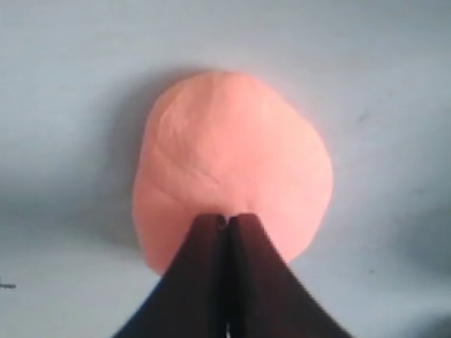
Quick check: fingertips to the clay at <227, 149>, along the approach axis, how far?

1.4cm.

